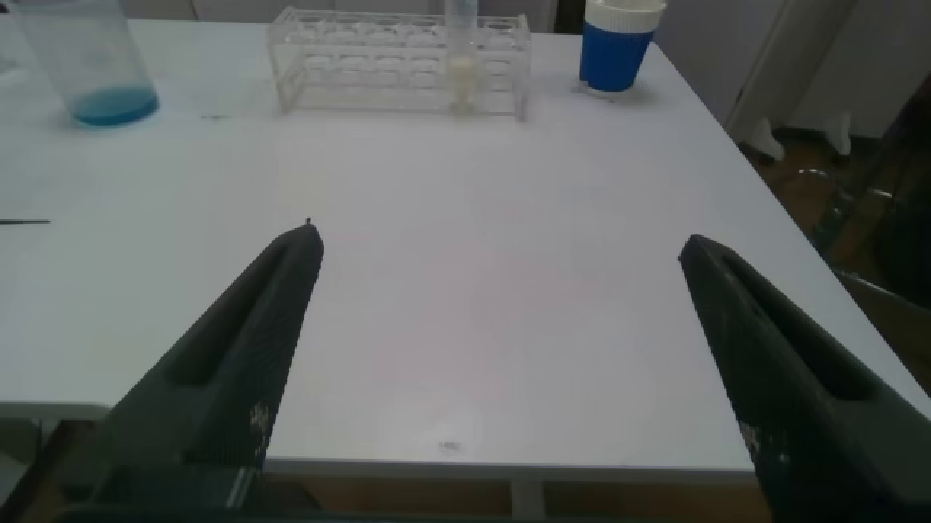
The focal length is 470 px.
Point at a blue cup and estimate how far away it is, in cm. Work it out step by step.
Location: (621, 21)
Edges: (584, 42), (646, 48)
Apparent size = √((646 − 584)² + (48 − 42)²) = 62 px
True size ≈ 6.1 cm
Distance = focal length × true size ÷ apparent size = 470 × 6.1 ÷ 62 = 46.2 cm
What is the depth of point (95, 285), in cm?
29.6
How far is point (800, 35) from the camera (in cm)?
145.3
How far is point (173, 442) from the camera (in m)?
0.064
